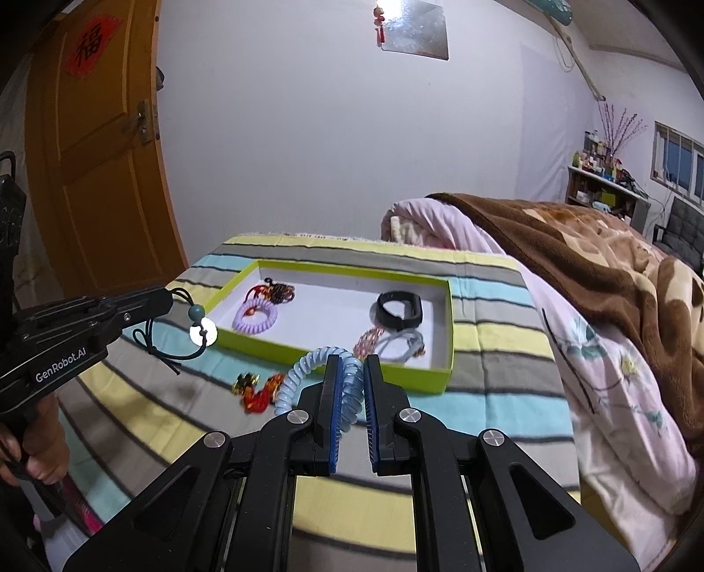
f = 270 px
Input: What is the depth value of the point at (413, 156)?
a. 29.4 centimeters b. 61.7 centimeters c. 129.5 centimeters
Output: c
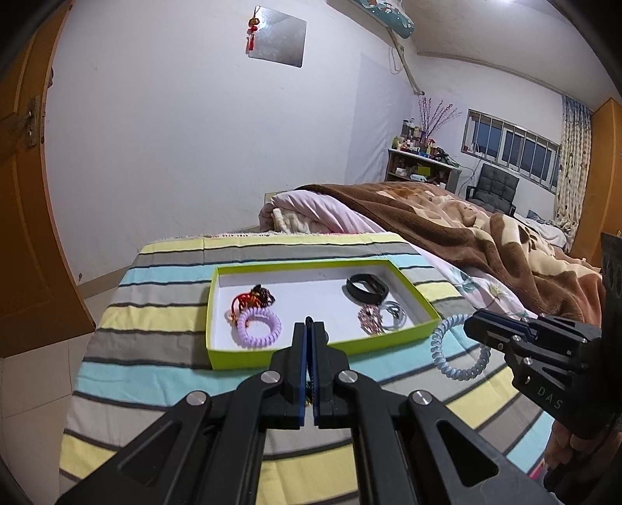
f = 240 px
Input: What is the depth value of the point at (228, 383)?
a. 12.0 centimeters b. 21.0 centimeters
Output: b
